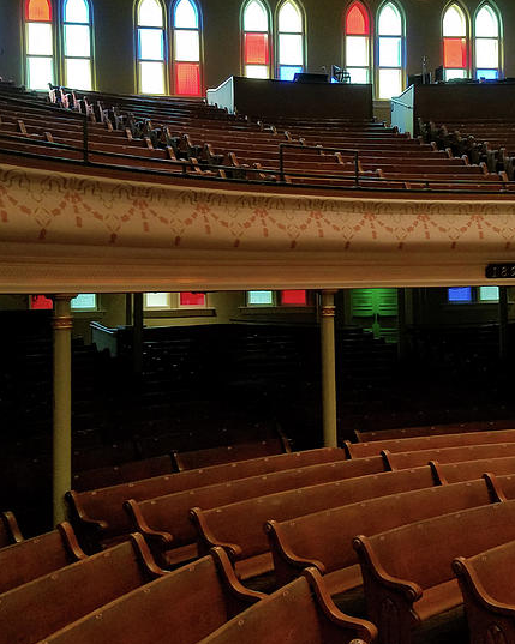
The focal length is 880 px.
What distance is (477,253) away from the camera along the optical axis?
9.66 meters

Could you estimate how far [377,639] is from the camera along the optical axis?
16.3ft

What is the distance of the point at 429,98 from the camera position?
654 inches

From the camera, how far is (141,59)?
19.1m

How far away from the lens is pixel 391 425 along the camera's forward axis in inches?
414

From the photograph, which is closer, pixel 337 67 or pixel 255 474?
pixel 255 474

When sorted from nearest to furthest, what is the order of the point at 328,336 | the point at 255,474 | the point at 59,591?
the point at 59,591
the point at 255,474
the point at 328,336

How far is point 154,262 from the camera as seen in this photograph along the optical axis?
7.73 metres

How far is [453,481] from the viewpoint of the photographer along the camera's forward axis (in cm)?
707

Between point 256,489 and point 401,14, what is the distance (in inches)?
646

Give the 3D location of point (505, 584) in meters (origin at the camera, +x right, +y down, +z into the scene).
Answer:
(1.31, 1.37, 4.73)

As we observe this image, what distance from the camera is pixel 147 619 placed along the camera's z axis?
3.91m

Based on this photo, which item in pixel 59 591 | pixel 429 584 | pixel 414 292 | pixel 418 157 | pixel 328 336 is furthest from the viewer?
pixel 414 292

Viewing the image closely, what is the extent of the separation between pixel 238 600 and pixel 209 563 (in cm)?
22

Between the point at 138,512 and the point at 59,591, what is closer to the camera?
the point at 59,591

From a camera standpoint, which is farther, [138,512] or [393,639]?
[138,512]

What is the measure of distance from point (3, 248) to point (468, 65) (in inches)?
645

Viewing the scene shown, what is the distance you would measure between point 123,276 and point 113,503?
6.71 feet

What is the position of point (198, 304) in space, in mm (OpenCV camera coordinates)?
(-1226, -389, 18468)

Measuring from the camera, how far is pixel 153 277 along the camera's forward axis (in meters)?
7.73

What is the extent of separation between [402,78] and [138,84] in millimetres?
6174

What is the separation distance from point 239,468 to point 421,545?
2.09 meters

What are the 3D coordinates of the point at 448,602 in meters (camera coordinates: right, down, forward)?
(1.04, 1.52, 4.91)
